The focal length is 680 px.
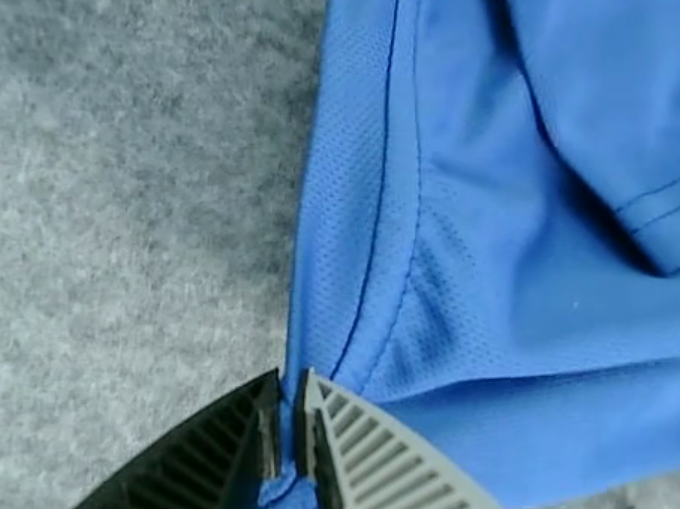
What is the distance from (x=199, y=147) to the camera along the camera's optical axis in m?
0.181

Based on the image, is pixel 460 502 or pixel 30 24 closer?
pixel 460 502

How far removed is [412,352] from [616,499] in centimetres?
11.0

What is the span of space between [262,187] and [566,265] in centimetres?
8.1

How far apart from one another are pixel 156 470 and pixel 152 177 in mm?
101

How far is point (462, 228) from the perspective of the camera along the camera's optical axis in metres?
0.168

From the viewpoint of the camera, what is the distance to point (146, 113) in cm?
17.8

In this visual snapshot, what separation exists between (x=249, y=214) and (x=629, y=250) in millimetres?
100

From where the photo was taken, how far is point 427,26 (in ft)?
0.550

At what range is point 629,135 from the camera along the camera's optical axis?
0.177m

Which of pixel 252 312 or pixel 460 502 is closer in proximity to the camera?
pixel 460 502

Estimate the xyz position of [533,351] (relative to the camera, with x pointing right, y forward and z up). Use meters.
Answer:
(0.046, 0.164, -0.023)

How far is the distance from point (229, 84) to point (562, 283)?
0.324ft

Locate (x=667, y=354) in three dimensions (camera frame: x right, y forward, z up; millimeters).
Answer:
(81, 172, -25)

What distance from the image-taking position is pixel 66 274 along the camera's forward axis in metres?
0.185

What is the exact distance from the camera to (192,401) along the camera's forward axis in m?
0.196

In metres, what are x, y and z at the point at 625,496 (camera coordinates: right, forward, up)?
(0.091, 0.221, -0.078)

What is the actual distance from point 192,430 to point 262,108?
9.6 centimetres

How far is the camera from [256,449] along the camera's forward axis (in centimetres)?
11.8

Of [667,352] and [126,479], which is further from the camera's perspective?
[667,352]

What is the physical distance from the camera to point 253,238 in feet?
0.616
